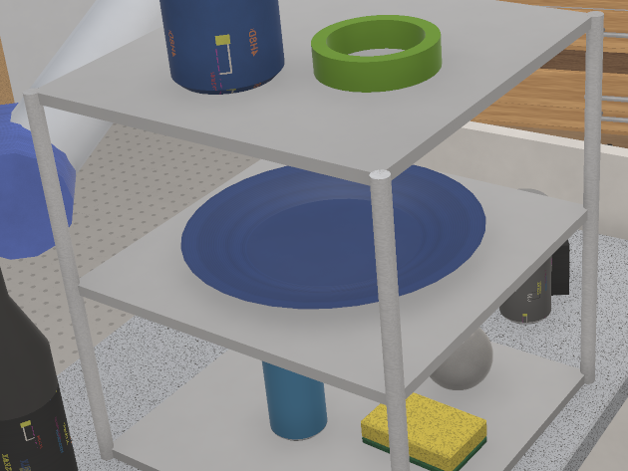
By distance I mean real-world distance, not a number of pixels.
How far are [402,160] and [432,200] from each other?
0.989ft

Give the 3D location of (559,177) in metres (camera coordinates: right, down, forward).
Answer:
(0.279, -0.066, 1.444)

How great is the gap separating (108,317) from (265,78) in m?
1.978

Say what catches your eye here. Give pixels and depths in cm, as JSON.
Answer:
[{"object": "bottle", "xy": [9, 389], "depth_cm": 97.3}, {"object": "sponge", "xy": [431, 434], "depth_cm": 110.7}, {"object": "plate", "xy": [327, 237], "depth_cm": 110.6}]

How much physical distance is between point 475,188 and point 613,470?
0.594 meters

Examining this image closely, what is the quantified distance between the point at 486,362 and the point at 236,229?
0.263m

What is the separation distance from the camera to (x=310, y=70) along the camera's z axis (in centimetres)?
98.3

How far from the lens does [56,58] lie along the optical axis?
1.200 m

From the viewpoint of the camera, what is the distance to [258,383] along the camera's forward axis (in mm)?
1237

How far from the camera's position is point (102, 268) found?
110.2cm

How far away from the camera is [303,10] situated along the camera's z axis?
110.5 cm

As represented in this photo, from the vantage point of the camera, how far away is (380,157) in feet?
2.750

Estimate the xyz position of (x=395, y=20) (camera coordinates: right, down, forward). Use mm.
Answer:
(64, -169, 994)

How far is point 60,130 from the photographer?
1163 millimetres

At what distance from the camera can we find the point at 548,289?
4.238ft
